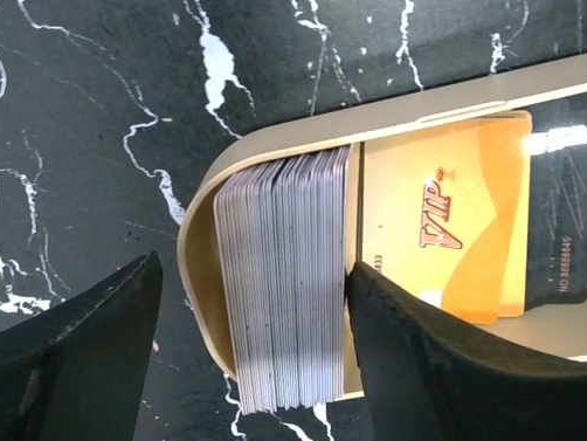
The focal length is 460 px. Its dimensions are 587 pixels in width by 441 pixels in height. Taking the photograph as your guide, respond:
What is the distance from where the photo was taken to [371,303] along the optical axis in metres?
0.118

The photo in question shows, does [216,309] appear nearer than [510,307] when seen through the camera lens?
Yes

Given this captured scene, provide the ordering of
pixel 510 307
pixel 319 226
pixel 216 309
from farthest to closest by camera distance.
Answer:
1. pixel 510 307
2. pixel 216 309
3. pixel 319 226

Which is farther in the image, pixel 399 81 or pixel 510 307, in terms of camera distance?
pixel 510 307

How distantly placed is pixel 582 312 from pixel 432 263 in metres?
0.064

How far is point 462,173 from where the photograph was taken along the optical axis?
16.7 cm

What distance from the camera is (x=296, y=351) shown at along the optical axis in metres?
0.148

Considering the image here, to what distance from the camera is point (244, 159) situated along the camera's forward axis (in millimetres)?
126

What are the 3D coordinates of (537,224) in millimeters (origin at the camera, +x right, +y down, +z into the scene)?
(96, 1, 189)

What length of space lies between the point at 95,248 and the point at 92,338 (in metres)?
0.117

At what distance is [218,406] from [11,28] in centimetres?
19.5

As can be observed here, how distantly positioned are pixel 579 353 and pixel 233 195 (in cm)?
14.2

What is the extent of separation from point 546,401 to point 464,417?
0.064 feet

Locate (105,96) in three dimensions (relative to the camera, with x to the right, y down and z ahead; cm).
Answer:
(-7.1, -4.7, 16.7)

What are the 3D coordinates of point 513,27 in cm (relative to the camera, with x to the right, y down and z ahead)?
(7.7, -6.7, 16.3)

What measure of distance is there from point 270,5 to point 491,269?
5.02 inches

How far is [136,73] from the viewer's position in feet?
0.539

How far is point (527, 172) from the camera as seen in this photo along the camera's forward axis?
165mm

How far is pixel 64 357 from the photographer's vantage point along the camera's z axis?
7.5cm

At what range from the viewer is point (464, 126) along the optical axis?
16.0 centimetres

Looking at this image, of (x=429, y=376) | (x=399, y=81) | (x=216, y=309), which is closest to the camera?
(x=429, y=376)

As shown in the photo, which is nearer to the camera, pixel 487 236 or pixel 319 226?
pixel 319 226

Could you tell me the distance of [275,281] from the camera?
13.3 cm
